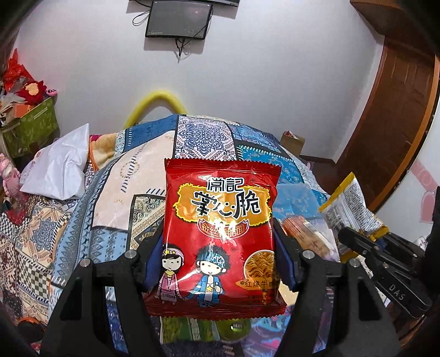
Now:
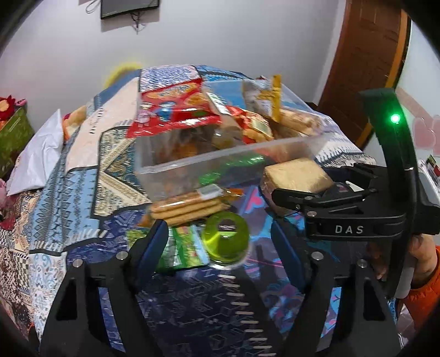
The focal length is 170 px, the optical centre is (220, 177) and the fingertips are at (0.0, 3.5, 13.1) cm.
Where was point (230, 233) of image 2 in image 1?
[238, 329]
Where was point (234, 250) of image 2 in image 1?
[237, 336]
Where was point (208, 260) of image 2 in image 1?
[219, 338]
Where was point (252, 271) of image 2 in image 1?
[245, 345]
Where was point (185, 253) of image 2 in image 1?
[205, 334]
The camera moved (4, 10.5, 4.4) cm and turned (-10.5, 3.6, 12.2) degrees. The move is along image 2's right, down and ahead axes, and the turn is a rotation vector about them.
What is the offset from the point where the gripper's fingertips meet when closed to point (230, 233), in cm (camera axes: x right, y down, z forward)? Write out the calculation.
Same point in image 1: (238, 329)
Lens distortion: too large to triangulate
Estimated depth ≈ 13.2 cm
Right of the camera ≈ 0.8 cm
Down from the camera ≈ 4.6 cm
Offset = (right, down, depth) - fingertips = (0.8, 4.6, 13.2) - (0.0, 3.5, 13.1) = (0.8, 1.1, 0.1) cm
Would the fingertips close on that exact spot? maybe
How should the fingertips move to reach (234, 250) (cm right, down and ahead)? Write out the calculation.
Same point in image 1: (237, 336)
Lens distortion: too large to triangulate
Estimated depth ≈ 13.3 cm
Right of the camera ≈ 1.1 cm
Down from the camera ≈ 6.1 cm
Offset = (right, down, depth) - fingertips = (1.1, 6.1, 13.3) - (0.0, 3.5, 13.1) = (1.1, 2.6, 0.2) cm
Would the fingertips close on that exact spot? no
